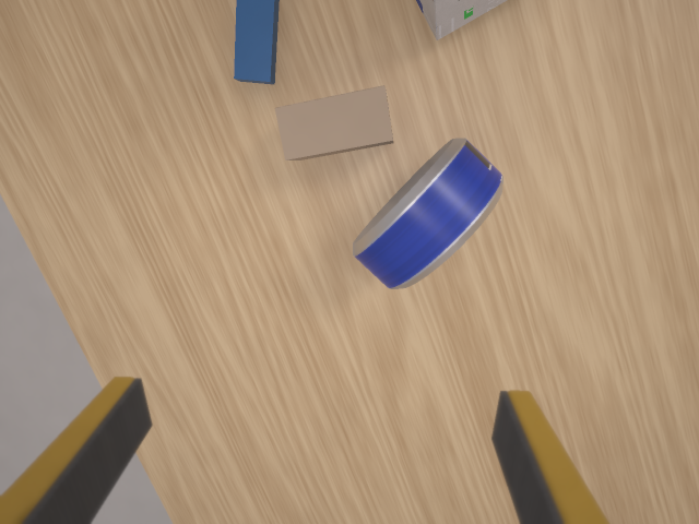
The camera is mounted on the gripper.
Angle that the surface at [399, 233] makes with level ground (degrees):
16°
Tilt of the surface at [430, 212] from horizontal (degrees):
8°
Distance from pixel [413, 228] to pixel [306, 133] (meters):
0.09 metres
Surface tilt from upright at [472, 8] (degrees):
17°
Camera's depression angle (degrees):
75°
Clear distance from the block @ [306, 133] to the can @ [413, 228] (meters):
0.02 metres
